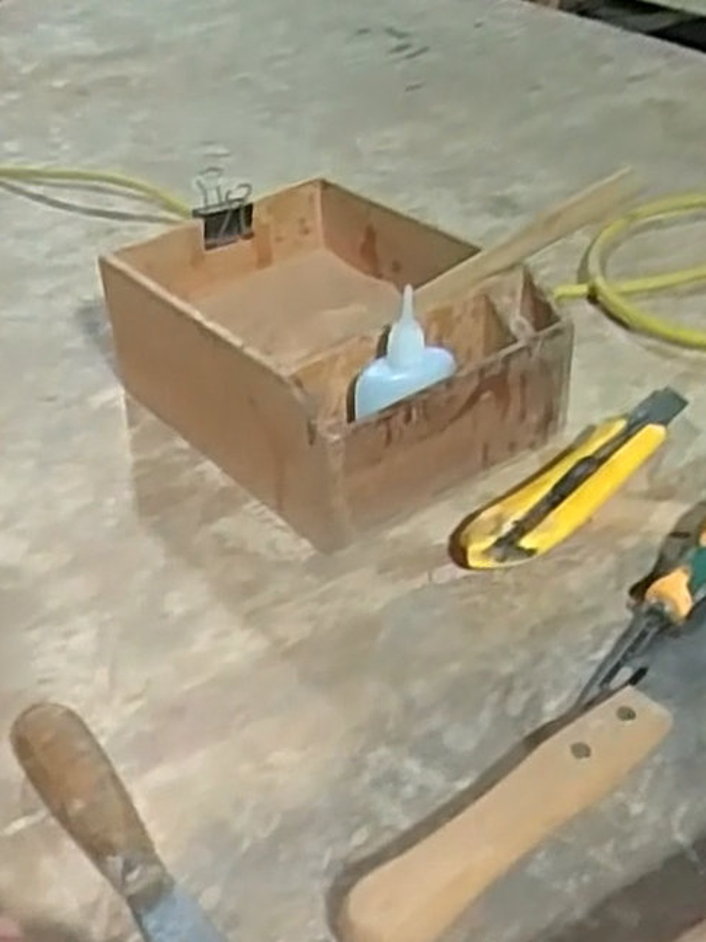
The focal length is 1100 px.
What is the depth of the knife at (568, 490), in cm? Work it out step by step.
Edge pixels: (462, 567), (688, 402)
Actual size parallel to the image plane ≈ 13.3 cm
Apparent size = √((688 - 462)² + (567 - 402)²) = 280 px
Distance = focal length × actual size / apparent size = 1100 × 13.3 / 280 = 52.2 cm
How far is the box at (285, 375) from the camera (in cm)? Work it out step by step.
Edge pixels: (178, 432), (525, 266)
Actual size parallel to the image plane ≈ 20.2 cm
Apparent size = √((525 - 178)² + (432 - 266)²) = 385 px
Distance = focal length × actual size / apparent size = 1100 × 20.2 / 385 = 57.7 cm
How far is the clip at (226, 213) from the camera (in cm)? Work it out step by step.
Edge pixels: (215, 166), (215, 249)
Actual size parallel to the image plane ≈ 4.7 cm
Apparent size = 249 - 166 = 83 px
Distance = focal length × actual size / apparent size = 1100 × 4.7 / 83 = 62.3 cm
